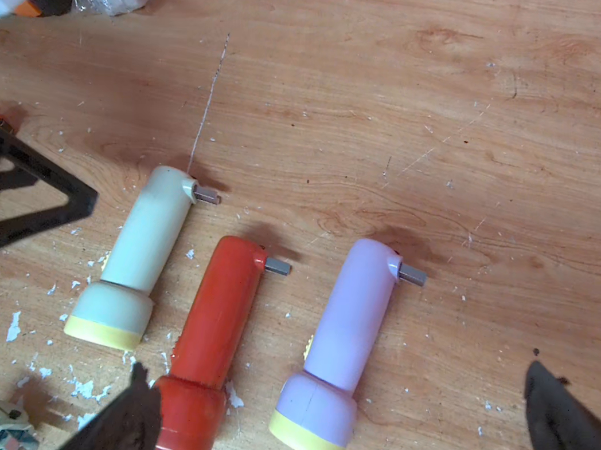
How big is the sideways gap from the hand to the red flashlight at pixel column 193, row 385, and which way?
9.0 cm to the left
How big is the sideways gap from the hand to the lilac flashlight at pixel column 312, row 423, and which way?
1.7 cm to the left
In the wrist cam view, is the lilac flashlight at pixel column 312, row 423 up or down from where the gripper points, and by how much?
11.8 cm down
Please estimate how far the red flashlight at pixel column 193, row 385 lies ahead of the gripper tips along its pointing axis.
9.4 cm
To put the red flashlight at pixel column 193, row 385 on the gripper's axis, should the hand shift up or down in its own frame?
down
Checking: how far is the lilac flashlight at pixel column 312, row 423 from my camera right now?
21.2 cm
